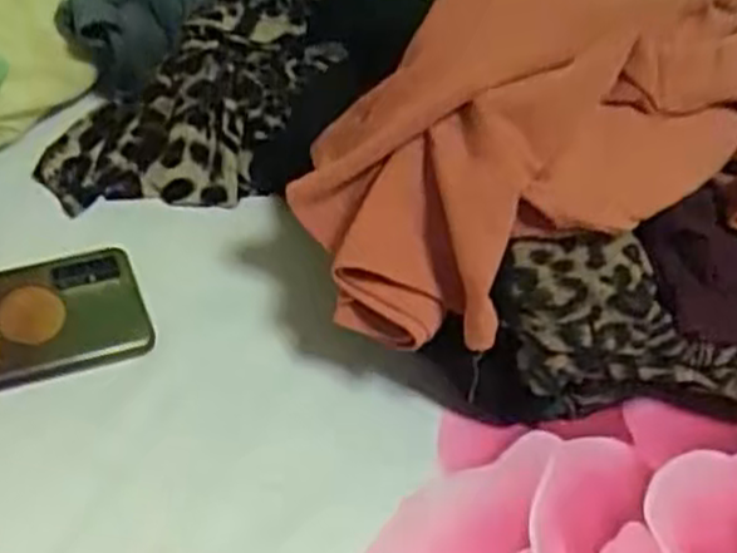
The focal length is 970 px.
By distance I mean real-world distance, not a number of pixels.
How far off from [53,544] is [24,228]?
19.7 cm

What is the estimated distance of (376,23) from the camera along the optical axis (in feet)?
2.061

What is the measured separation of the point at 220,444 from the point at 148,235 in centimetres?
14.7

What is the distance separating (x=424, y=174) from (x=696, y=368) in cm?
17.3

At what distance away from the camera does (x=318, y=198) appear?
0.505 meters

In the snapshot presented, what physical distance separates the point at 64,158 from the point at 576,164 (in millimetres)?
305

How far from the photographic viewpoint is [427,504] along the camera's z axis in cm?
50.8

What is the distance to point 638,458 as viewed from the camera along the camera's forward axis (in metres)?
0.550

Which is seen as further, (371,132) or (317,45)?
(317,45)

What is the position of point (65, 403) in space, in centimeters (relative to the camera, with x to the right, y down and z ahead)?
(-15.8, 6.7, 49.5)

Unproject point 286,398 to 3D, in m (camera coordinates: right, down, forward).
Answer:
(-0.045, 0.066, 0.530)

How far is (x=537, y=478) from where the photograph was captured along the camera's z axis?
532 mm

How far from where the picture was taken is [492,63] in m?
0.497

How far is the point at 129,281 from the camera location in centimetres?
55.4

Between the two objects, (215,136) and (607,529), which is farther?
(215,136)

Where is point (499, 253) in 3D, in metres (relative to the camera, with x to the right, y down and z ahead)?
(0.061, -0.011, 0.474)

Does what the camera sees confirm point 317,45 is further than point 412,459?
Yes

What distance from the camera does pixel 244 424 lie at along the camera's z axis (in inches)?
20.10

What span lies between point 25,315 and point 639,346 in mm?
321

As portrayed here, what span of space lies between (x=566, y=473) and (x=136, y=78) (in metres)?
0.345

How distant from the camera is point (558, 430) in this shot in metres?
0.562
